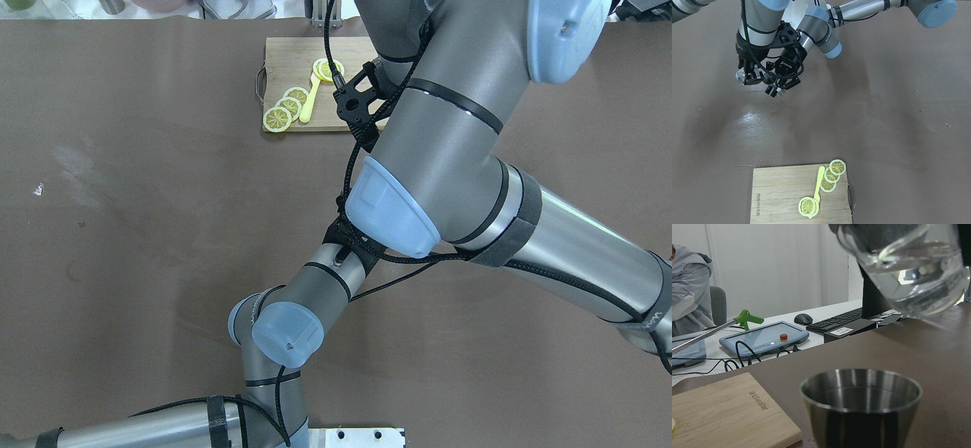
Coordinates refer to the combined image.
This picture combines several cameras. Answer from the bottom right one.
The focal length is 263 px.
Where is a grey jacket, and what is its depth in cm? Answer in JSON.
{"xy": [677, 290], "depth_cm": 115.9}
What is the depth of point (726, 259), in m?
2.384
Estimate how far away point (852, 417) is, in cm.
8.8
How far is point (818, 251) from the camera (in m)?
2.510
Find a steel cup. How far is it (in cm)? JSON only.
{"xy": [861, 415], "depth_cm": 8.7}
